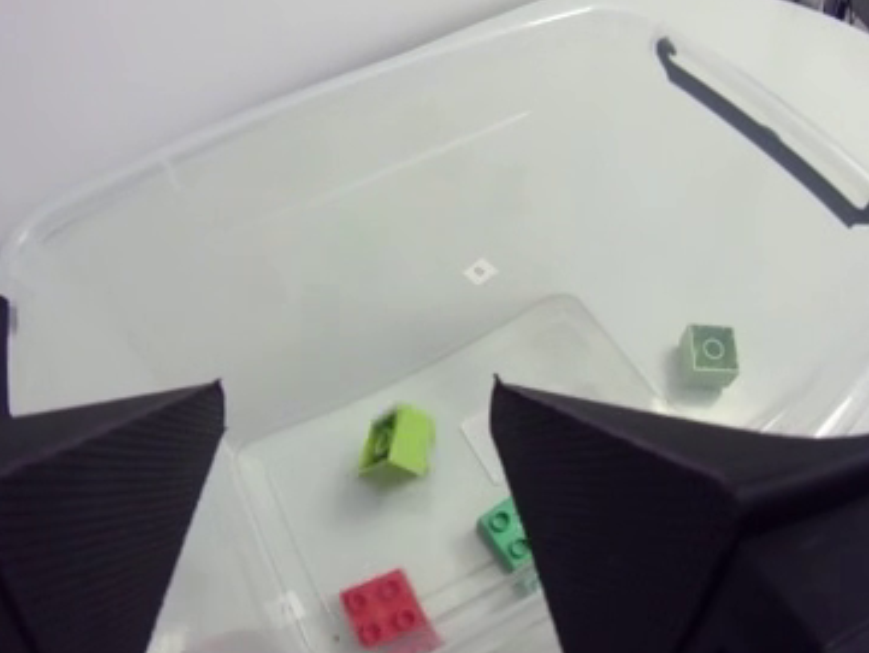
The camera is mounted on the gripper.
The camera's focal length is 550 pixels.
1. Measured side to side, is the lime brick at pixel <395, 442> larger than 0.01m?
yes
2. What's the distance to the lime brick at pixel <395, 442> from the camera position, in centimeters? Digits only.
24.7
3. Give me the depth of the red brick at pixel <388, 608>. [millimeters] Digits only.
206
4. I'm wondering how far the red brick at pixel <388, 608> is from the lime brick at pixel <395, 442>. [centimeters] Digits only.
8.0
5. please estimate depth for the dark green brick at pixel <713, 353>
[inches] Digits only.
10.2
